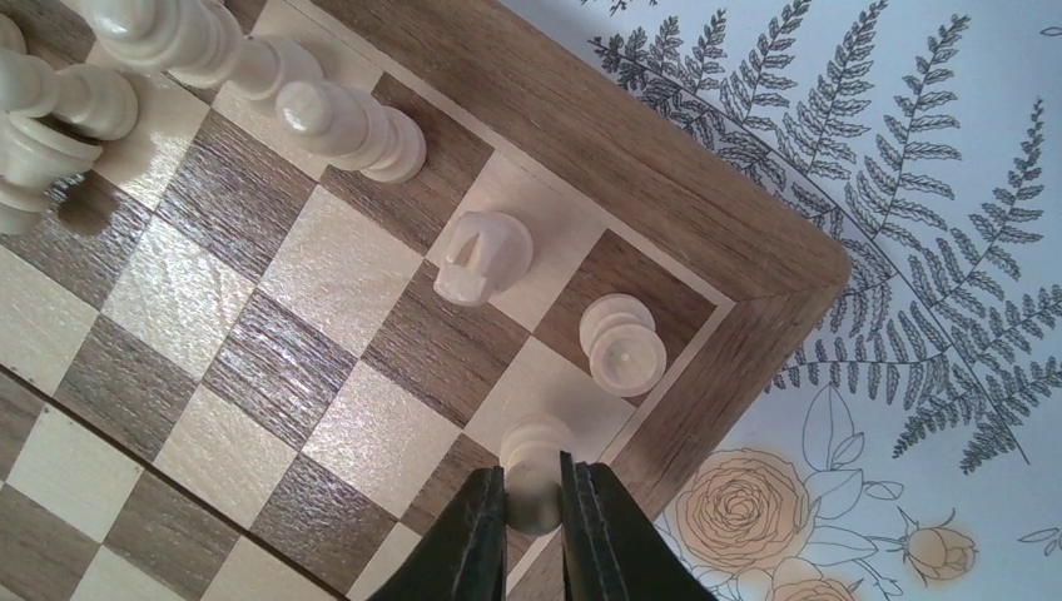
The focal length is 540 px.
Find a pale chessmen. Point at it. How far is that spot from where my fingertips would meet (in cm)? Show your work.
Where the fingertips would meet: pixel (544, 496), depth: about 9.5 cm
Pale chessmen: pixel (352, 130), depth: about 8.9 cm
Ahead = object depth - fingertip depth = 8.9 - 9.5 = -0.6 cm
Right of the fingertips: about -3.2 cm
Down from the fingertips: about -6.3 cm
Straight-line distance = sqrt(ahead^2 + right^2 + down^2) = sqrt((-0.6)^2 + (-3.2)^2 + (-6.3)^2) = 7.1 cm
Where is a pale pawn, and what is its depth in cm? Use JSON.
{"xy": [87, 94], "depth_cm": 11.5}
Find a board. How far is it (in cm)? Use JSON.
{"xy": [286, 397], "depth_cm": 13.4}
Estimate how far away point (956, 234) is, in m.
0.139
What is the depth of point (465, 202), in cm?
12.3
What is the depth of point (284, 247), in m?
0.128
